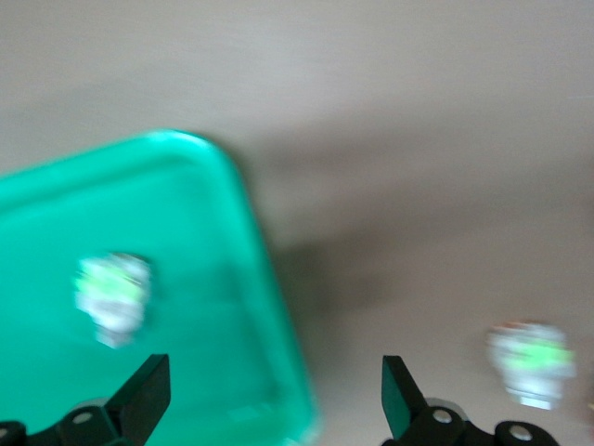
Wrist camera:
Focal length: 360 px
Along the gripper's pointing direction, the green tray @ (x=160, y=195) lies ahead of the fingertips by ten centimetres.
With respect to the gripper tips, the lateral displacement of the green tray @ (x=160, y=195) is nine centimetres left.
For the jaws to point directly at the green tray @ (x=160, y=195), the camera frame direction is up.
